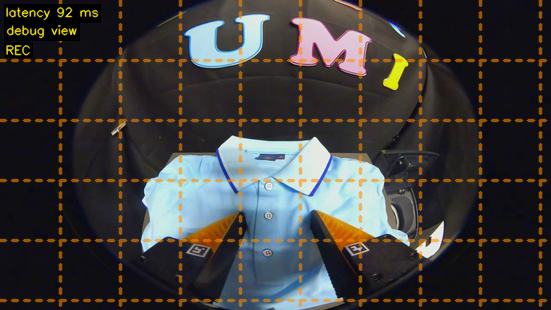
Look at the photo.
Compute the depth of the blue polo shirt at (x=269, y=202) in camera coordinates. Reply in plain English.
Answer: 15.5 cm, roughly.
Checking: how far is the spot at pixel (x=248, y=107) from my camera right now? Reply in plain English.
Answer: Estimated at 59.5 cm.
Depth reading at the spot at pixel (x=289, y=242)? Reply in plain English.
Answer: 12.2 cm or so.
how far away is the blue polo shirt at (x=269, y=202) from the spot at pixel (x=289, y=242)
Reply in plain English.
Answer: Somewhere around 5.7 cm.
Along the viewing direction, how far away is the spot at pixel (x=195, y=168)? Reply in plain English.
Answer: 19.0 cm from the camera.
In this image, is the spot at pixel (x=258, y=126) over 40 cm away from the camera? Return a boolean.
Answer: true
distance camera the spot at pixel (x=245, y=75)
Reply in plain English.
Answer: That's 46.3 cm.
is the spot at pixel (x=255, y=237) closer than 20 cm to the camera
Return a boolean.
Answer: true
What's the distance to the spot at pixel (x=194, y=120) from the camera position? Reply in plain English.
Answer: Around 60.2 cm.
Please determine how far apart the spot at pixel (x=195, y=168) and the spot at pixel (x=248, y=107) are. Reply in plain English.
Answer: Approximately 49.9 cm.
